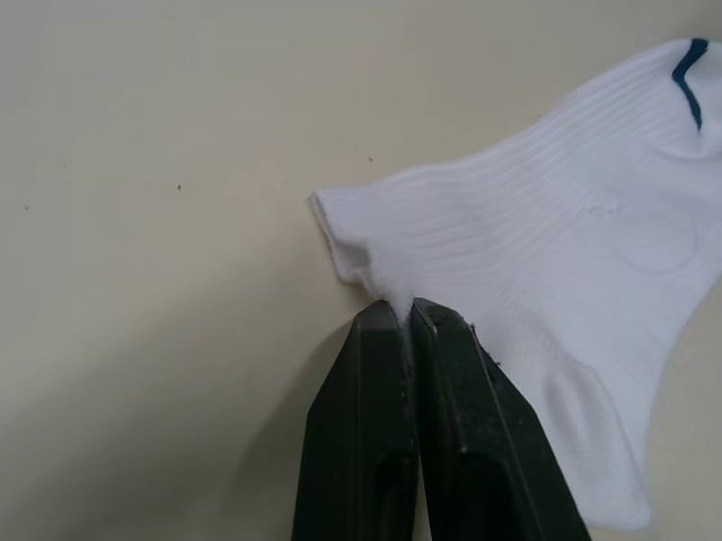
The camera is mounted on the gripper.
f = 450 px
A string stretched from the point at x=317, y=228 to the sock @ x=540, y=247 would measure 6 centimeters.
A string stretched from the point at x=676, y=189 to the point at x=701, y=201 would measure 1 centimeter.
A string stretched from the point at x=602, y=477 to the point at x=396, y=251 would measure 6 centimeters.
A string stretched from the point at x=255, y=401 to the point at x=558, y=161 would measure 12 centimeters.
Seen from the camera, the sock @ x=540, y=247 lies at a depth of 13 centimeters.
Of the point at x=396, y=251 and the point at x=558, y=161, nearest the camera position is the point at x=396, y=251.
